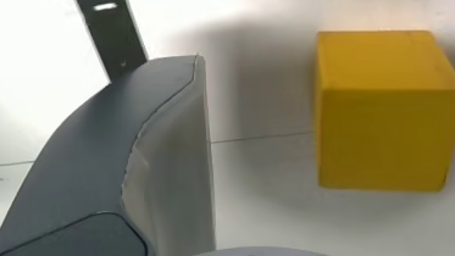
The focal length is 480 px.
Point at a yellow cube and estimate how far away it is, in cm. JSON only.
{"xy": [386, 109], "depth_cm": 14.0}
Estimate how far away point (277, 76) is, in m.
0.185
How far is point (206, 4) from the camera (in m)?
0.173
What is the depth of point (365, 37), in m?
0.165
